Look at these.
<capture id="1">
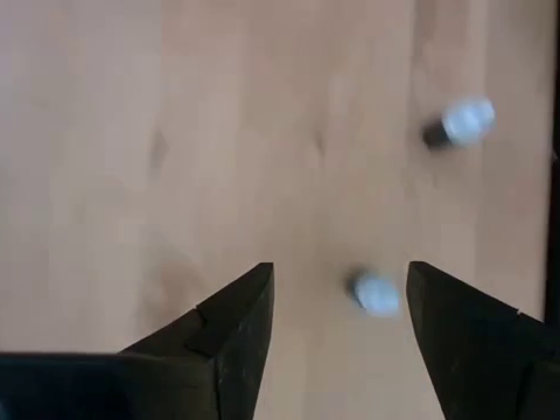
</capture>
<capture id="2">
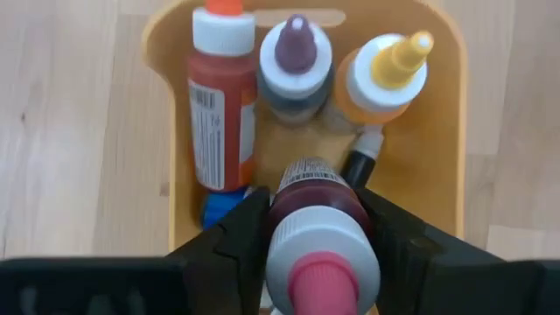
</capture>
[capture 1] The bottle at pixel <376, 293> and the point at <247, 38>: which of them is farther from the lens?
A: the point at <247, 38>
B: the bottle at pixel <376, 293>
A
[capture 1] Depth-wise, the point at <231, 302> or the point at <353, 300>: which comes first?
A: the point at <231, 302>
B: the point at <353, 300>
A
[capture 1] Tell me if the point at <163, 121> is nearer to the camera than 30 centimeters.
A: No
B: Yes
B
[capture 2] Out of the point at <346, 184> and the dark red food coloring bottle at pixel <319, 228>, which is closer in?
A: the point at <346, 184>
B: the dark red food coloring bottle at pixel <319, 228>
B
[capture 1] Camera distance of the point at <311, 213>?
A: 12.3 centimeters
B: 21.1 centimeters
B
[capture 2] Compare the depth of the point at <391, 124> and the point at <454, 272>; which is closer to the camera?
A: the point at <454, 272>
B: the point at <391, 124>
A
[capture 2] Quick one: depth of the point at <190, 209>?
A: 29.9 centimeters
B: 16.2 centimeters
B
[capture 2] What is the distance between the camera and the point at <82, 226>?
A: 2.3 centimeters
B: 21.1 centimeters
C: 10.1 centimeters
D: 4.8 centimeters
B
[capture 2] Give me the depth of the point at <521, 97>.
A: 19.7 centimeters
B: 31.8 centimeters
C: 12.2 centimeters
A
